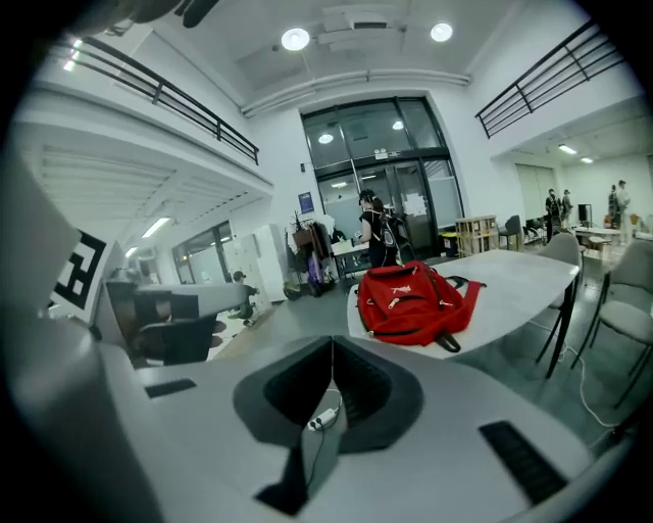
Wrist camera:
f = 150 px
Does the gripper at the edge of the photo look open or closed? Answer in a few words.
It's unclear from this view.
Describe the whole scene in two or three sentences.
This is a wide, fisheye view of a bright indoor space with white walls, a high ceiling and black railings on the upper level. A red bag lies on a white table with grey chairs beside it, and a person in dark clothes stands further back near tall glass doors. Bags or clothes hang on a rack by the wall, and more furniture and figures can be seen in the areas to either side.
4 ft — is point x=291, y=334 closer than that to the camera? Write 1 for yes and 0 for no.
0
The backpack at x=412, y=299 is how far from the camera?
1.5 ft
Depth comparison between point x=463, y=180 and point x=452, y=196: which is farther?
point x=452, y=196
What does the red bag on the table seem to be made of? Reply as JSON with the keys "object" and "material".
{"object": "red bag", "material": "fabric"}
